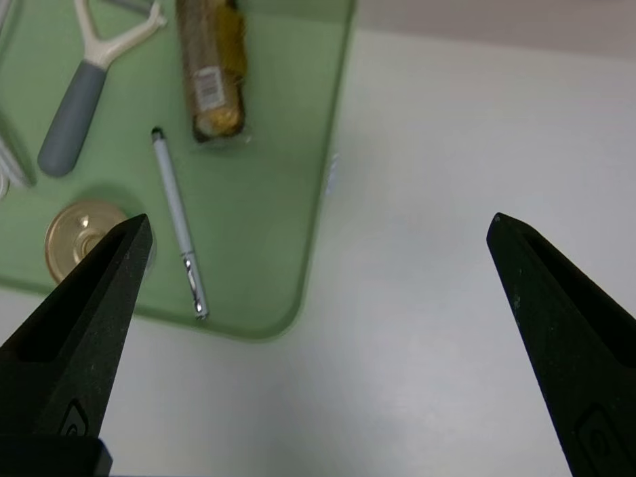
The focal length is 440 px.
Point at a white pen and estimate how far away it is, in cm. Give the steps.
Position in the image: (166, 168)
Edges: (156, 127), (203, 318)
Span in pixels = √((203 - 156)² + (318 - 127)²) = 197 px
Physical span ≈ 14.0 cm
Distance = focal length · physical span / span in pixels = 440 · 14.0 / 197 = 31.3 cm
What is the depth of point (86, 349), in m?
0.077
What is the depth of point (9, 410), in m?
0.062
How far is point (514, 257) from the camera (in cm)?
10.4
